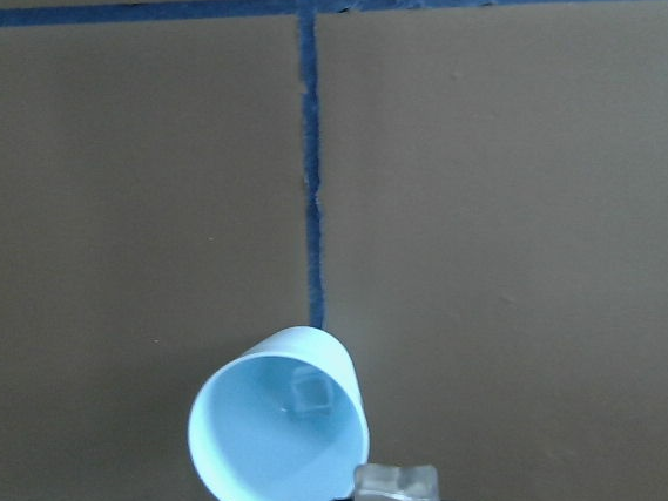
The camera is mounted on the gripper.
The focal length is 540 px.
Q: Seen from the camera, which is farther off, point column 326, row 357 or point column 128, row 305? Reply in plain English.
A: Point column 128, row 305 sits farther back.
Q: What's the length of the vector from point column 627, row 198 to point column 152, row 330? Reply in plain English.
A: roughly 277 mm
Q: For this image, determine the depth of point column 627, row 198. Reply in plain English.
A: 289 mm or so.
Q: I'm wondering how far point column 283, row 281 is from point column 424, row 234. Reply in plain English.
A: approx 84 mm
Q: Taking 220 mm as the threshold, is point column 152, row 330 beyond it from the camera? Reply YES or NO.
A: YES
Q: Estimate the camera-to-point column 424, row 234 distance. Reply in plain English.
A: Approximately 300 mm.
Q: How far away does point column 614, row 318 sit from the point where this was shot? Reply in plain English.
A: Maybe 297 mm.
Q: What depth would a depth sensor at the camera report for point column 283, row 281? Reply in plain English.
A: Point column 283, row 281 sits about 310 mm away.
